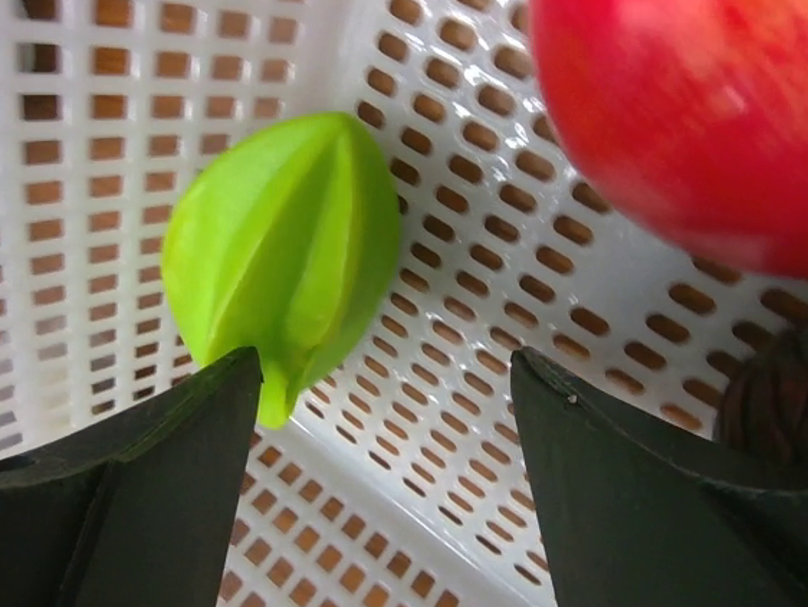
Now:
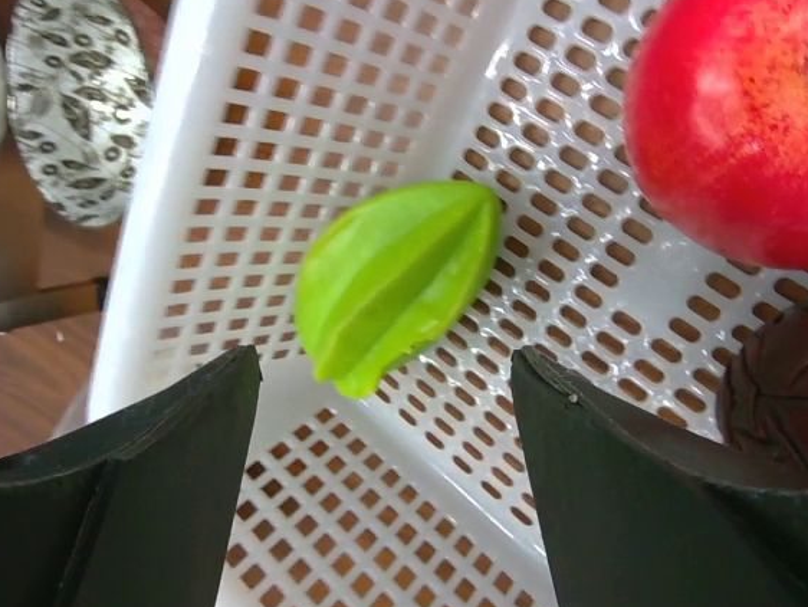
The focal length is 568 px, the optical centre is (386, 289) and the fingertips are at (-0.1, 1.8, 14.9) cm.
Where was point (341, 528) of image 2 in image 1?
[271, 584]
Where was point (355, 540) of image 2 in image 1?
[290, 595]
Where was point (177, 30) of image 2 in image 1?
out of view
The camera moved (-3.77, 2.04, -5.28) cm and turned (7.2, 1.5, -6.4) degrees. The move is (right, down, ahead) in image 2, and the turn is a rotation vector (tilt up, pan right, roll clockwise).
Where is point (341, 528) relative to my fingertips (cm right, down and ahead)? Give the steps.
Same point in image 1: (271, 584)
Lens distortion: small
With the camera's turn undone = (271, 584) rotated by (-7.2, -1.5, 6.4) degrees = (207, 666)
Disparity in y = 666 - 528 = 138 px
Pixels from centre = 666 - 289 = 377 px
Depth = (focal length * move down - pixels from centre * move ahead) / disparity = (568 * 2.04 - 377 * (-5.28)) / 138 = (1158.72 - (-1990.56)) / 138 = 3149.28 / 138 = 22.8 cm
Right of the camera = (x - centre x) * depth / focal length = (341 - 386) * 22.8 / 568 = -1.8 cm
Down from the camera = (y - centre y) * depth / focal length = (528 - 289) * 22.8 / 568 = 9.6 cm
From the fingertips = (right, down, depth) - fingertips = (-1.8, 9.6, 22.8) - (-0.1, 1.8, 14.9) = (-1.7, 7.8, 7.9) cm
Between the fingers? no
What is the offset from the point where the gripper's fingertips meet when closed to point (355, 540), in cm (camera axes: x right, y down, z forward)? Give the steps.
Same point in image 1: (290, 595)
Lens distortion: small
With the camera's turn undone = (290, 595) rotated by (-7.2, -1.5, 6.4) degrees = (226, 681)
Disparity in y = 681 - 540 = 141 px
Pixels from centre = 681 - 289 = 392 px
Depth = (focal length * move down - pixels from centre * move ahead) / disparity = (568 * 2.04 - 392 * (-5.28)) / 141 = (1158.72 - (-2069.76)) / 141 = 3228.48 / 141 = 22.9 cm
Right of the camera = (x - centre x) * depth / focal length = (355 - 386) * 22.9 / 568 = -1.2 cm
Down from the camera = (y - centre y) * depth / focal length = (540 - 289) * 22.9 / 568 = 10.1 cm
From the fingertips = (right, down, depth) - fingertips = (-1.2, 10.1, 22.9) - (-0.1, 1.8, 14.9) = (-1.1, 8.3, 8.0) cm
Between the fingers? no
